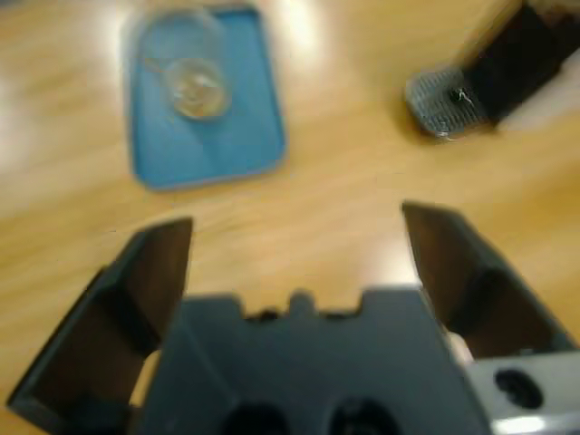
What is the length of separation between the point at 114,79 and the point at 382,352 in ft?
1.40

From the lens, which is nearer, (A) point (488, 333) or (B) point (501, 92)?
(A) point (488, 333)

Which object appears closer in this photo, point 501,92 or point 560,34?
point 560,34

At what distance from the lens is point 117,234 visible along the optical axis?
29.0 cm

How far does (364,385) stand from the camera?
0.138 feet

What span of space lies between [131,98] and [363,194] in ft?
0.98

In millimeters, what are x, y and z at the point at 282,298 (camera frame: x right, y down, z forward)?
(-14, 66, 280)

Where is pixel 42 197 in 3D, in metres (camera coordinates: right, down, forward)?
(-0.284, -0.042, 0.296)

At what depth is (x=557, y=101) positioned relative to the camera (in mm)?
241

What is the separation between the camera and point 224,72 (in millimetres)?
330

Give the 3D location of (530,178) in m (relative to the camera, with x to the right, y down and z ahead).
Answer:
(0.273, -0.065, 0.309)

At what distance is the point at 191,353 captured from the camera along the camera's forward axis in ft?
0.16

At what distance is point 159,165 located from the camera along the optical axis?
0.31 m

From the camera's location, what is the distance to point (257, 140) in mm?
313

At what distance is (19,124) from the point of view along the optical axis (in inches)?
12.36

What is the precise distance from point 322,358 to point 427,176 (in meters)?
0.31

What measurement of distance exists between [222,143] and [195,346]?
29.9 cm

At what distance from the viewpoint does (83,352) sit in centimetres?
6.3

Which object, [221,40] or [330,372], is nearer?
[330,372]

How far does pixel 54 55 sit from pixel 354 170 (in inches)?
16.23

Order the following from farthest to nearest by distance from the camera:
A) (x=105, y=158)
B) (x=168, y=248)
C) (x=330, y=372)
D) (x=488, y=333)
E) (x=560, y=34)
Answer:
(x=105, y=158) > (x=560, y=34) > (x=168, y=248) > (x=488, y=333) > (x=330, y=372)

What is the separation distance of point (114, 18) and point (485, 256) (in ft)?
1.63

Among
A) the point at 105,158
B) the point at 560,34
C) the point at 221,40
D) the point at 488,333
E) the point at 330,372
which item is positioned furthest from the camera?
the point at 221,40
